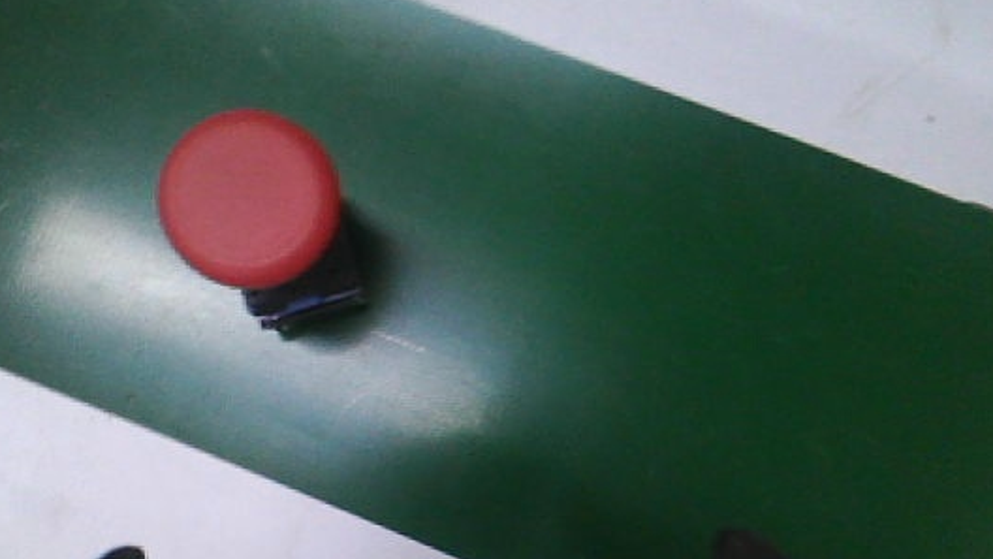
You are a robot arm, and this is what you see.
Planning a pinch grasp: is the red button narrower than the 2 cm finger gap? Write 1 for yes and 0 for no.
0
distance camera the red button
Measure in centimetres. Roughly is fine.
17
